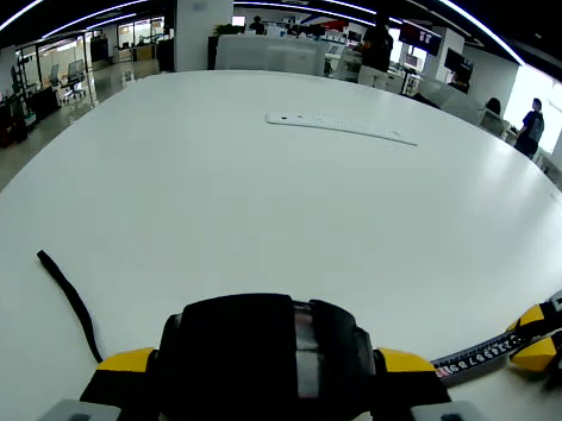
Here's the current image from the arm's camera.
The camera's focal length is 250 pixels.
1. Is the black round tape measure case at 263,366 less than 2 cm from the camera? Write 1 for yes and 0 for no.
0
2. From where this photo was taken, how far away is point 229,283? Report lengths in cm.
The depth is 16.6 cm.
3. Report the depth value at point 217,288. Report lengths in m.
The camera is 0.161 m from point 217,288.
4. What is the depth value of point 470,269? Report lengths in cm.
Around 20.2 cm.
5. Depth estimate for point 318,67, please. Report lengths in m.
0.913 m, roughly.
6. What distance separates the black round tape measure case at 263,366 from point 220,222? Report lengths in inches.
Estimated: 6.4 in.
